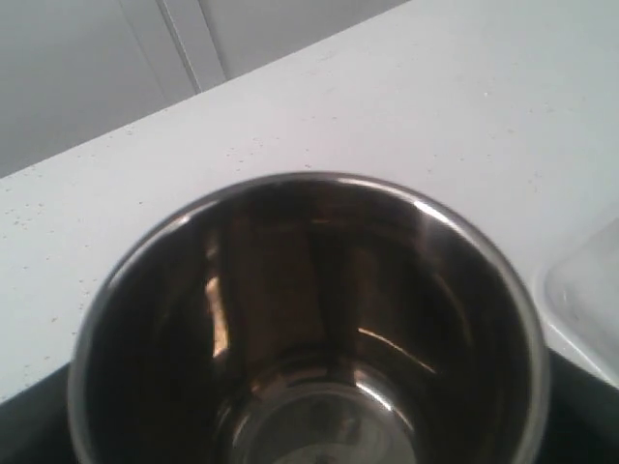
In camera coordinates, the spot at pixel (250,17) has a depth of 88.9 cm.
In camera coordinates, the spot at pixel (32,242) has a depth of 36.3 cm.
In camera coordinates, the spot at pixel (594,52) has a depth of 39.8 cm.
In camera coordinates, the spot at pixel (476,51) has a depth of 42.7 cm.
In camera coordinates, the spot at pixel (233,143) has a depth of 40.0 cm.
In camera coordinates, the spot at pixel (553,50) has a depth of 40.9 cm.
